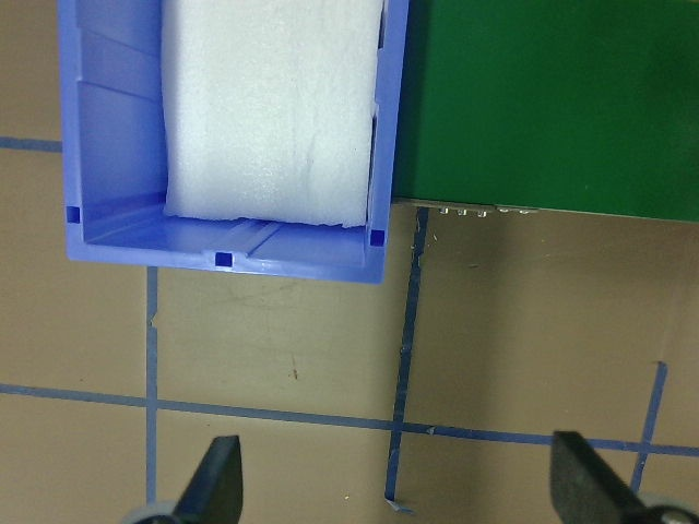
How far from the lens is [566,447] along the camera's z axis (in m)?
0.13

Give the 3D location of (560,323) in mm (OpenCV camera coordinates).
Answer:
(191, 55, 465)

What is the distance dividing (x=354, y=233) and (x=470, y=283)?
0.399ft

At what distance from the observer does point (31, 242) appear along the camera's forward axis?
1.516ft

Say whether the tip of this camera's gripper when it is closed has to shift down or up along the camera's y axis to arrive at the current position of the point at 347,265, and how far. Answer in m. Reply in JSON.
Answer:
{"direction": "up", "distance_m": 0.056}

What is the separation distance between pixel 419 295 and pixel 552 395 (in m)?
0.16

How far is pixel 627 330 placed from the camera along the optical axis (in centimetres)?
46.4

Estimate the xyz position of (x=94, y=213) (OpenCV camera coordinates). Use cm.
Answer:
(-16.7, -3.3, 32.8)

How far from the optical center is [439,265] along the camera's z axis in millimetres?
456

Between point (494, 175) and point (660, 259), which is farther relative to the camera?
point (660, 259)

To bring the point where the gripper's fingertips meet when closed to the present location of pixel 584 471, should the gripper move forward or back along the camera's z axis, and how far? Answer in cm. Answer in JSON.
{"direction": "back", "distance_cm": 3.8}

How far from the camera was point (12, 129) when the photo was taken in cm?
44.0

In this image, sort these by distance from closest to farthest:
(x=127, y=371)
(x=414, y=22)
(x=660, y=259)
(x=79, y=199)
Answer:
1. (x=79, y=199)
2. (x=414, y=22)
3. (x=660, y=259)
4. (x=127, y=371)

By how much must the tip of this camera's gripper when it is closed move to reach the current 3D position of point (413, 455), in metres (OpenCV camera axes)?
(0.047, 0.131, 0.337)

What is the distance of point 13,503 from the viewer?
0.52 meters

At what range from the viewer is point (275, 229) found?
0.40m

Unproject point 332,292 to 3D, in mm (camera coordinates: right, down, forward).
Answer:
(-18, 26, 464)

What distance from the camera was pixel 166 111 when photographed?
0.40 m

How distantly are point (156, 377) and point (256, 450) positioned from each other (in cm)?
12.1

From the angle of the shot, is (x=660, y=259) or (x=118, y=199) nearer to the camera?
(x=118, y=199)

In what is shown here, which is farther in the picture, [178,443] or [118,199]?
[178,443]

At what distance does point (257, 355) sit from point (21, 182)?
0.26 metres

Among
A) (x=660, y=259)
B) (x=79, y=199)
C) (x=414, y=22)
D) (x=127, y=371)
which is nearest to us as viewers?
(x=79, y=199)

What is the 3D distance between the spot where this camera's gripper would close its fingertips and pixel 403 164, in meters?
0.24

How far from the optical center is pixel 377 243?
12.34 inches

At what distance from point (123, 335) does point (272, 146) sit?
0.768 feet

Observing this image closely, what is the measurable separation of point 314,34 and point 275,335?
262mm
